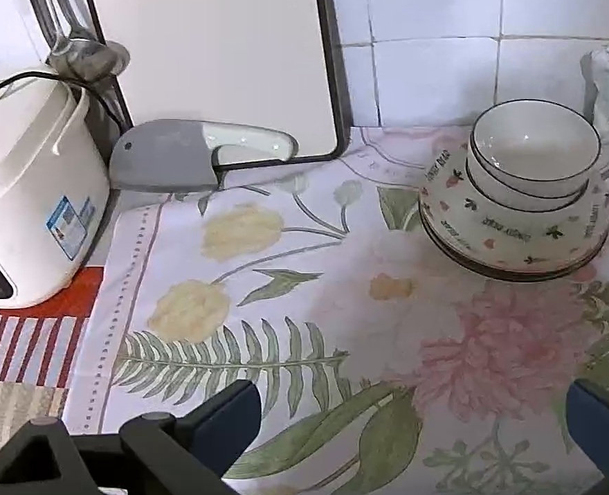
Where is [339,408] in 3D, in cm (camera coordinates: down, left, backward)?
(13.8, -2.7, -43.6)

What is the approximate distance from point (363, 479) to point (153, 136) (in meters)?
0.46

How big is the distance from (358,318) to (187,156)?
11.67 inches

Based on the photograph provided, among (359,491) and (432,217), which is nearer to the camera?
(359,491)

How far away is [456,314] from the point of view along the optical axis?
466 millimetres

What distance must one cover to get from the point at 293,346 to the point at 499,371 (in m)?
0.19

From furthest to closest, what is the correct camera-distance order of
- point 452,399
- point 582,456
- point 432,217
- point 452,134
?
1. point 452,134
2. point 432,217
3. point 452,399
4. point 582,456

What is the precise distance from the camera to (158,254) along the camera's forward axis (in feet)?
1.94

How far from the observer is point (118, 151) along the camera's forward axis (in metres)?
0.63

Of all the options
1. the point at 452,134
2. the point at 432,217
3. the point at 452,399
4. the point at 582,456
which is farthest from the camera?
the point at 452,134

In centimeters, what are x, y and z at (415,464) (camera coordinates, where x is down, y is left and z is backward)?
(17.7, -8.5, -38.9)

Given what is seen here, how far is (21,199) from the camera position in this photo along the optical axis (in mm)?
479

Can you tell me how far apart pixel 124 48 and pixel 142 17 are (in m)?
0.05

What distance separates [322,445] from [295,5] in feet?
1.40

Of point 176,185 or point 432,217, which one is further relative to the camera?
point 176,185

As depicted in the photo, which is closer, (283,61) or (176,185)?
(283,61)

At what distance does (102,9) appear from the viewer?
51.8cm

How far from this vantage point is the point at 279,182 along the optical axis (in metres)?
0.62

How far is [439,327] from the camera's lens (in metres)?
0.46

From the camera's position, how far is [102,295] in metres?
0.57

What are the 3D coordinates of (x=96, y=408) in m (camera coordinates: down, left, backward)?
(0.158, 0.219, -0.484)

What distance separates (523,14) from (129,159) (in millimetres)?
502

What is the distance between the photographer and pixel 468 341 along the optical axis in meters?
0.45
